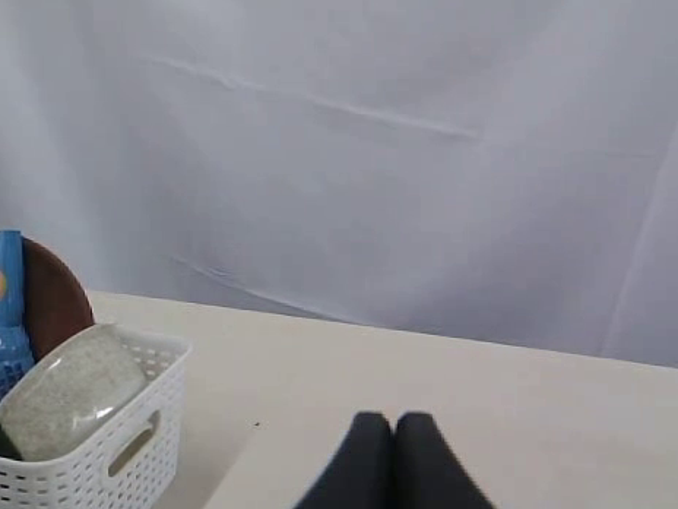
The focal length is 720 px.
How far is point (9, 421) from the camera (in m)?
0.359
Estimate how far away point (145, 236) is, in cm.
94.4
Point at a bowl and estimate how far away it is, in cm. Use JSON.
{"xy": [86, 379], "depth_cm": 38.7}
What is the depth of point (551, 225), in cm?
83.5
